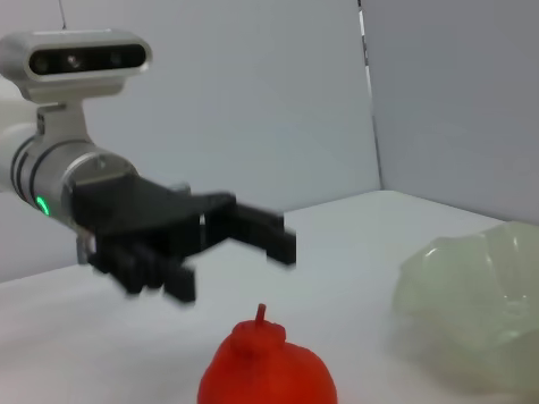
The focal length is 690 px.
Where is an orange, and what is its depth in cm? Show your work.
Pixel: (267, 379)
Edges: (210, 364), (323, 364)
Size in pixels = 323 - 210 = 113 px
Real size: about 6.8 cm
Depth = focal length * real size / size in pixels = 690 * 6.8 / 113 = 41.5 cm
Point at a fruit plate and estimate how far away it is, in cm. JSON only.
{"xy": [491, 294], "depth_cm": 55.7}
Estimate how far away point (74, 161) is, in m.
0.447
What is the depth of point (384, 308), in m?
0.599
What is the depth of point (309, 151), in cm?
97.7
